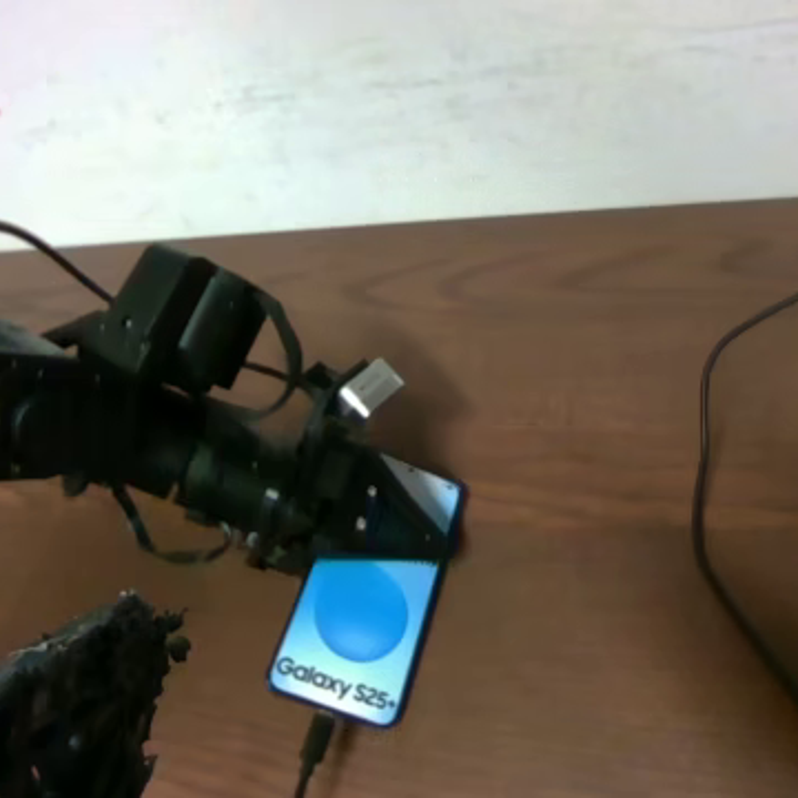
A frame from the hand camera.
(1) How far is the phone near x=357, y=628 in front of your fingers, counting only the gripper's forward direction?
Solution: 25.0 centimeters
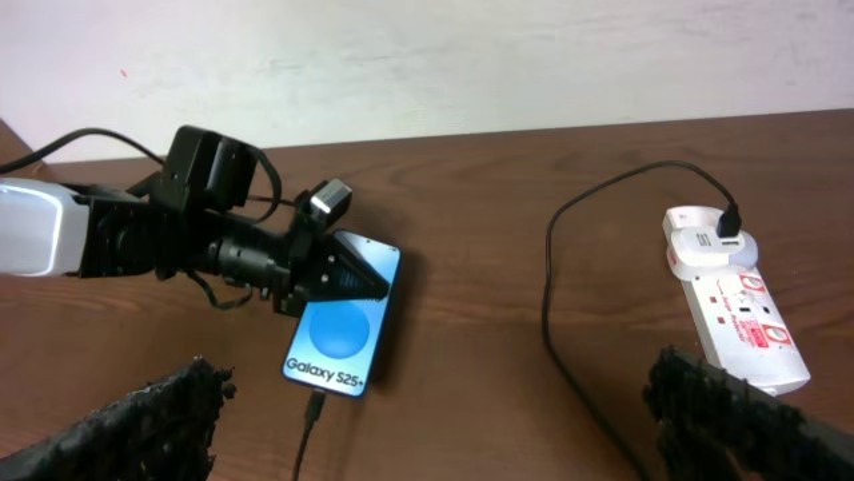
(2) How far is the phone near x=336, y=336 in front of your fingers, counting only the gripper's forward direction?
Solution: 25.2 centimeters
